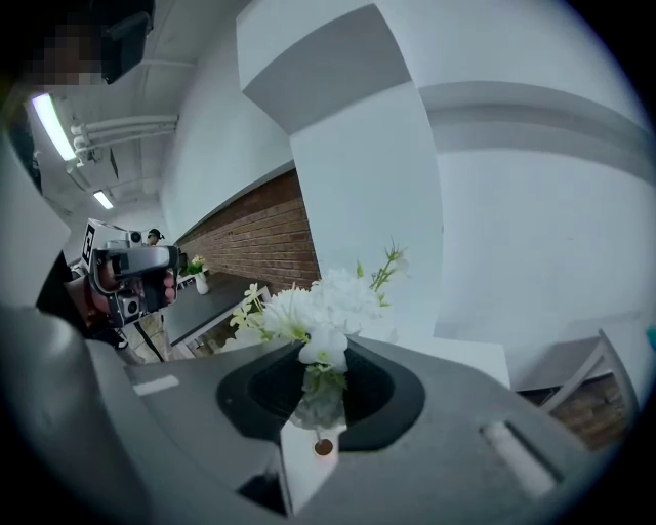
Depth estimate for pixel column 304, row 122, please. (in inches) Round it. The depth of pixel column 304, row 122 is 15in.
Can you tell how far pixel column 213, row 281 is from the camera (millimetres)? The camera sees pixel column 213, row 281 at a depth of 1543mm.
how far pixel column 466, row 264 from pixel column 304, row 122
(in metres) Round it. distance from pixel column 466, row 264 to pixel column 304, row 122 is roughly 0.73m
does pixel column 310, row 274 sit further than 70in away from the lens no
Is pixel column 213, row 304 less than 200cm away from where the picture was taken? yes
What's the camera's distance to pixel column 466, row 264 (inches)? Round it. Pixel column 466, row 264 has a depth from the camera of 18in.
